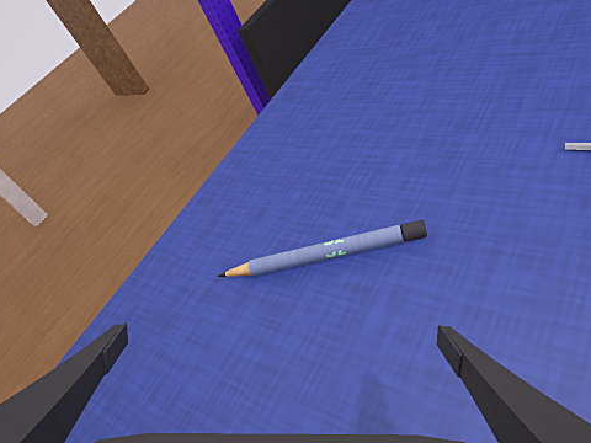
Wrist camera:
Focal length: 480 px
the pen at (331, 249) depth along approach from the gripper tips = 3.6 inches
three-part fingertip move to point (307, 411) = 0.4 inches right, then 2.0 inches down, then 1.2 inches forward
lens-to-point (399, 38) distance = 15.8 inches
Aim at point (399, 38) image vertical direction = up
the pen at (331, 249) left-right relation to gripper = right
